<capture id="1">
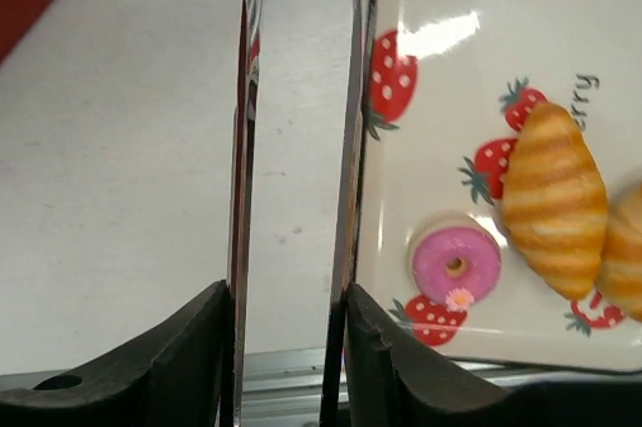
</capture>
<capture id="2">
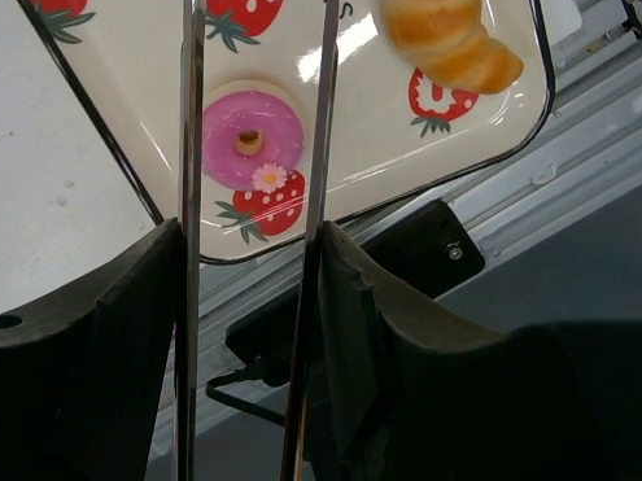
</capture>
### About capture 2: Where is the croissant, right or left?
Right.

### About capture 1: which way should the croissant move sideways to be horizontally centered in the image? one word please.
Left.

